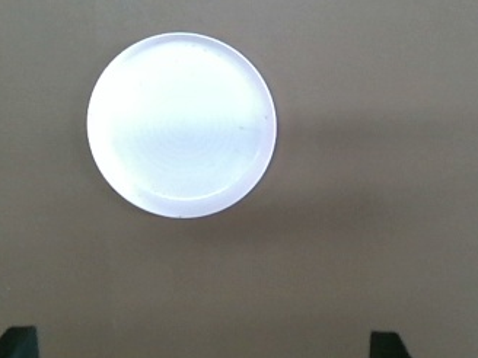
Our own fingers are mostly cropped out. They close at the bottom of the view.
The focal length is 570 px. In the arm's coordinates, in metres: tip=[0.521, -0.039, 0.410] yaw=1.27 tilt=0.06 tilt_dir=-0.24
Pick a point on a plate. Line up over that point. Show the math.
Plate: pixel (179, 106)
Going straight down, the gripper lands at: (230, 127)
Error right in the picture ≈ -0.050 m
Error up in the picture ≈ 0.021 m
Picture right, in the arm's axes = (cos(yaw), sin(yaw)) = (cos(1.27), sin(1.27)) = (0.296, 0.955)
Picture up, in the arm's axes = (-sin(yaw), cos(yaw)) = (-0.955, 0.296)
Move = error right * picture right + error up * picture up = -0.050 * (0.296, 0.955) + 0.021 * (-0.955, 0.296) = (-0.035, -0.042) m
Goal = tip + move = (0.521, -0.039) + (-0.035, -0.042) = (0.486, -0.081) m
Length of the move = sqrt((-0.035)^2 + (-0.042)^2) = 0.055 m
Lined up to begin with (within 0.02 m)? 0.055 >= 0.02, so no
